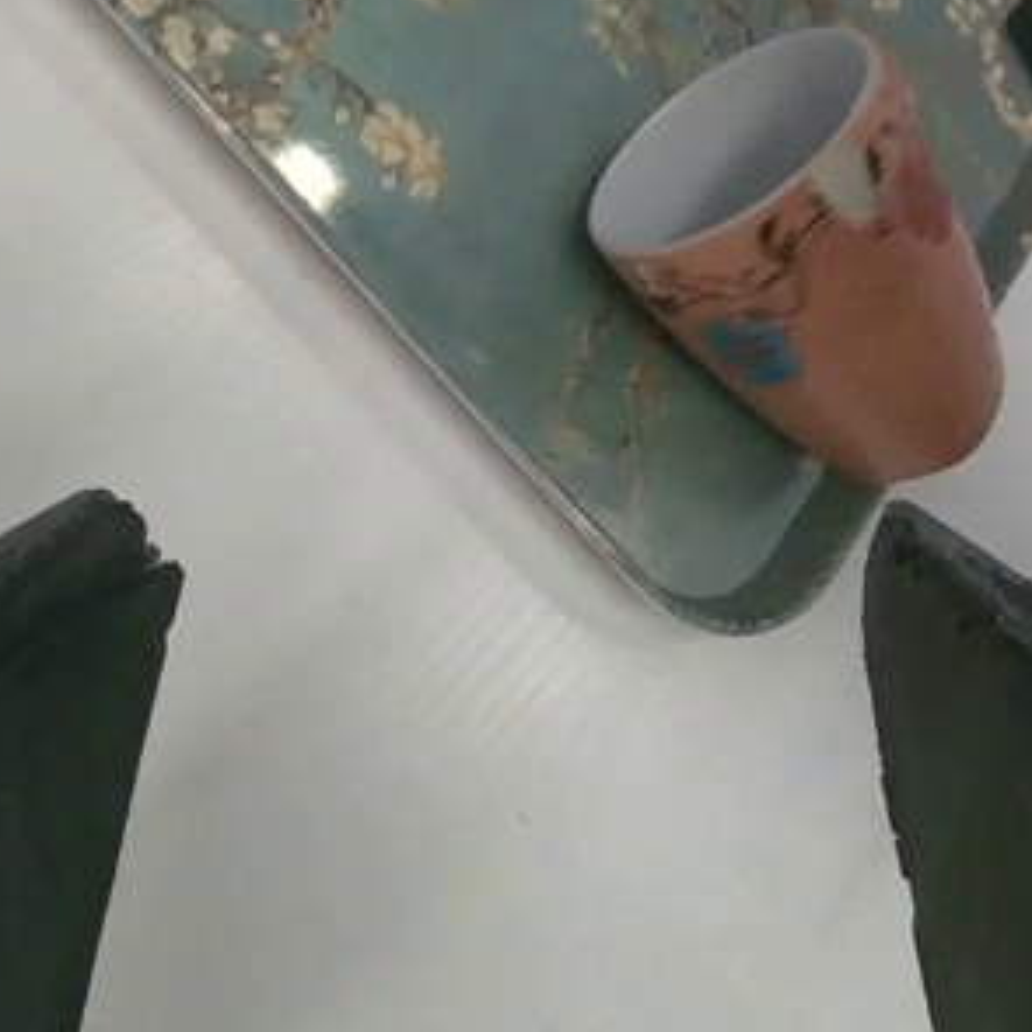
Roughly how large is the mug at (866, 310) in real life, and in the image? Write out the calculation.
True size ≈ 12.2 cm
Opposite edges: (690, 84), (971, 445)
Size in the image = √((971 - 690)² + (445 - 84)²) = 457 px
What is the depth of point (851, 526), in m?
0.422
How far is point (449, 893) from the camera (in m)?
0.340
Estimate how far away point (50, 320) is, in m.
0.325
